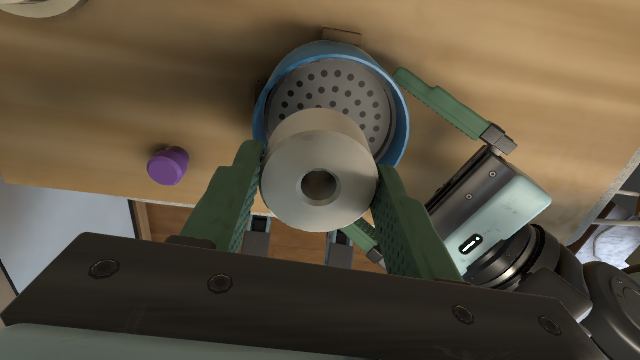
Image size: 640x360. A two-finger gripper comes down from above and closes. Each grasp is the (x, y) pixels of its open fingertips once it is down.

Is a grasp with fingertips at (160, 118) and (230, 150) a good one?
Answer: No

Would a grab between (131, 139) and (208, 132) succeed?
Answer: No

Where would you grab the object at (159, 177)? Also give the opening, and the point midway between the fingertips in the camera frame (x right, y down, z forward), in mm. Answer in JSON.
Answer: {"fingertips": [[151, 141], [198, 175]], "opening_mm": 54, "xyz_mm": [-145, -21, 299]}

